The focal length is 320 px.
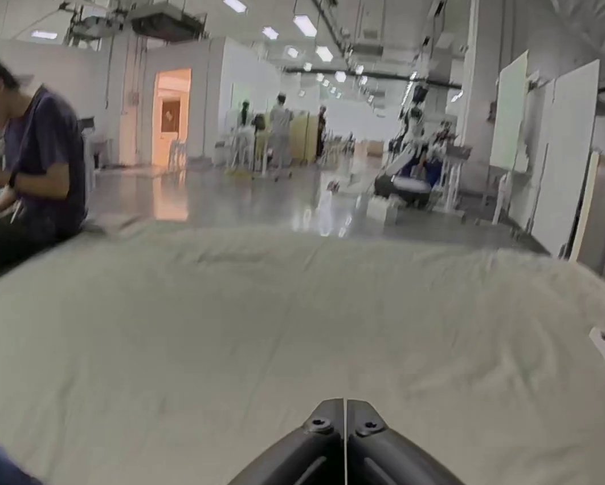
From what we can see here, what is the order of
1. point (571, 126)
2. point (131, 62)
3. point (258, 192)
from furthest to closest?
1. point (131, 62)
2. point (258, 192)
3. point (571, 126)

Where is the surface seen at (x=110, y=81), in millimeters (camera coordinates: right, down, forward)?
(-4471, -3651, 6067)

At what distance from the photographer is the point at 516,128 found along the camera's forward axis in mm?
3084

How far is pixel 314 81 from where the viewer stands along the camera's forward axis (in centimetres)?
659.9

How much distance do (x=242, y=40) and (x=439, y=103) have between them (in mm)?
4697

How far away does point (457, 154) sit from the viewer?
142.91 inches

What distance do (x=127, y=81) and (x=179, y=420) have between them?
806.8 cm

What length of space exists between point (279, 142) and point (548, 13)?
6026 millimetres

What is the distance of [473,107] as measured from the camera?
4.814 metres

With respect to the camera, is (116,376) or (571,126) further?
(571,126)

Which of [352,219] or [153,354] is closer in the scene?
[153,354]

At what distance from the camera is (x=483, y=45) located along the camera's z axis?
4.521 m

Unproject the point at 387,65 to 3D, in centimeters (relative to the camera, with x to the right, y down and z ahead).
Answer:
(176.4, -400.1, 641.7)

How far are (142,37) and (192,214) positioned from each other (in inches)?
235.89

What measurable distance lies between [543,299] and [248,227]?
84.5cm

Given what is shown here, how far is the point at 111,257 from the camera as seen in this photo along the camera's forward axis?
0.740 meters

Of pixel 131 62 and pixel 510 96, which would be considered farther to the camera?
pixel 131 62

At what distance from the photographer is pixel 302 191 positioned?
182.74 inches

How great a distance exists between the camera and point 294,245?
87.5 centimetres

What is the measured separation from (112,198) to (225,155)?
10.386 feet

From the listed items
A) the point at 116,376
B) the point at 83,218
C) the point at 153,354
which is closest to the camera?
the point at 116,376

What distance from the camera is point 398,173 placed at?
4022 mm

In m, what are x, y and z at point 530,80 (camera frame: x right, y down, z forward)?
(2.832, -2.172, 3.129)
